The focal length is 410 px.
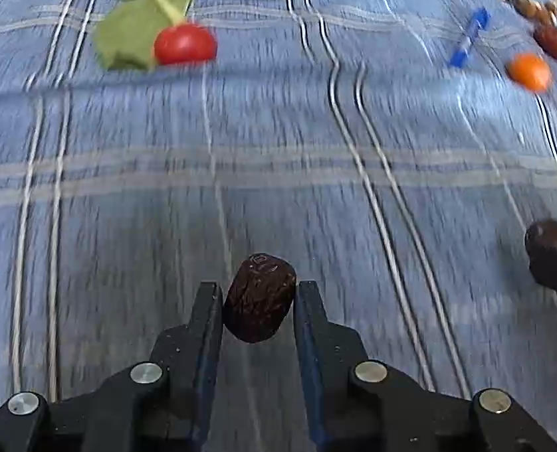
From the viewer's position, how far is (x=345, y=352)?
3.44 inches

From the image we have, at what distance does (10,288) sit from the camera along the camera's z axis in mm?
133

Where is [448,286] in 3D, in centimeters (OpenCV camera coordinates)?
(7.5, 2.8, 16.9)

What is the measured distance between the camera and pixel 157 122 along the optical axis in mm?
184

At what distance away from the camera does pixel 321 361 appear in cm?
8.5

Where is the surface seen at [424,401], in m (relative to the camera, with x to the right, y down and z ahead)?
(0.028, 0.034, 0.069)

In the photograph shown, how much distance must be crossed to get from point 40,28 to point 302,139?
17.8 cm

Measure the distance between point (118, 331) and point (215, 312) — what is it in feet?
0.177

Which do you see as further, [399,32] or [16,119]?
[399,32]

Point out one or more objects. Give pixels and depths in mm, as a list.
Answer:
- tomato (185, 44): 185 mm
- wrinkled dark date (260, 298): 115 mm

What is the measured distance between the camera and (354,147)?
198mm

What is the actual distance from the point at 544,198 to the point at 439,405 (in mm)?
191

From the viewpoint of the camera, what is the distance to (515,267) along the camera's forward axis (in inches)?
7.08

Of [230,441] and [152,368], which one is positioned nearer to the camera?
[152,368]

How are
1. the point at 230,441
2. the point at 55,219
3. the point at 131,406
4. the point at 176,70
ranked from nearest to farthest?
the point at 131,406, the point at 230,441, the point at 55,219, the point at 176,70

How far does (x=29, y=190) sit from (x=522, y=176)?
261 mm

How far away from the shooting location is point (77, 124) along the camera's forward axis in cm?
17.5

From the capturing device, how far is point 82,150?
16.9 cm
